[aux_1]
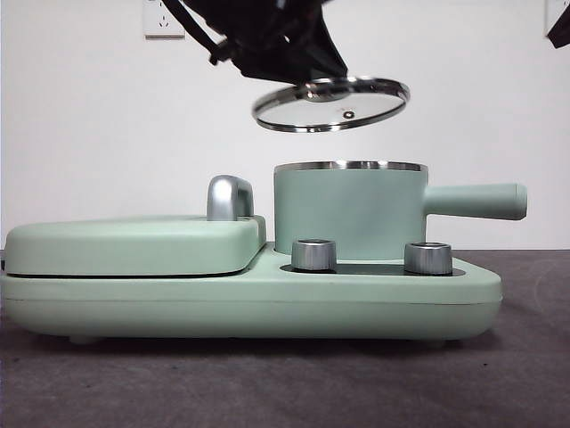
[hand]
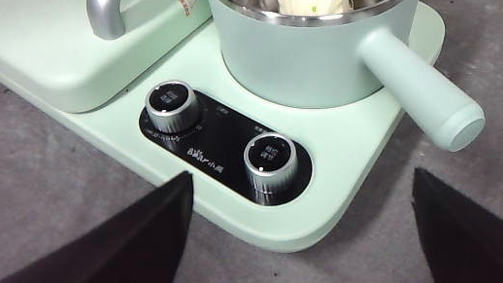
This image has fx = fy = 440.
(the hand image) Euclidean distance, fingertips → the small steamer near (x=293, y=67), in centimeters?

16.8 centimetres.

